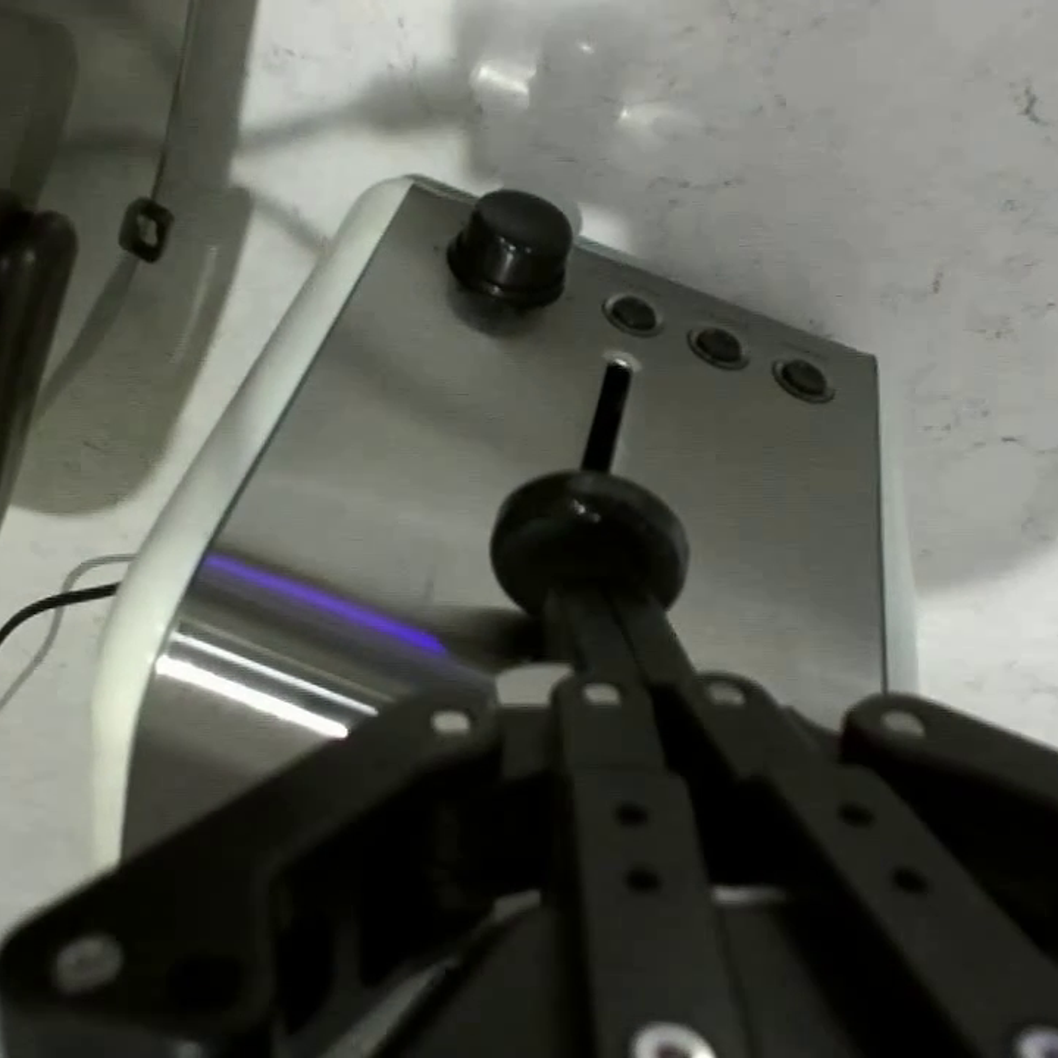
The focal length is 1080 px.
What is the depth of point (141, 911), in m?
0.091
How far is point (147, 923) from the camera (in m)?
0.090
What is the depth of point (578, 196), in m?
0.300
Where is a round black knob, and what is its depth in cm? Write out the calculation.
Location: (507, 254)
Opposite edges: (496, 299), (531, 194)
Size in pixels = √((531 − 496)² + (299 − 194)²) = 111 px
Physical size ≈ 2.7 cm
Depth = focal length × physical size / size in pixels = 1080 × 2.7 / 111 = 26.3 cm
